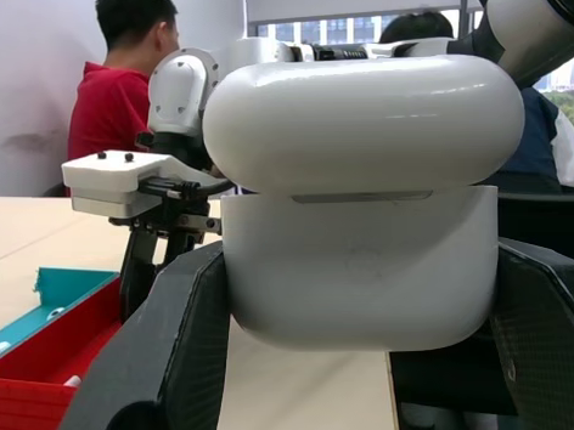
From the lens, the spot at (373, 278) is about 8.6 cm away.
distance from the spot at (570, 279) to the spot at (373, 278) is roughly 3.1 cm
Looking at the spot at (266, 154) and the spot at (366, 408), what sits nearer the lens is the spot at (266, 154).
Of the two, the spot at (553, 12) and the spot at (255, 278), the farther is the spot at (553, 12).
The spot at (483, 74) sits 7.3 cm from the camera.
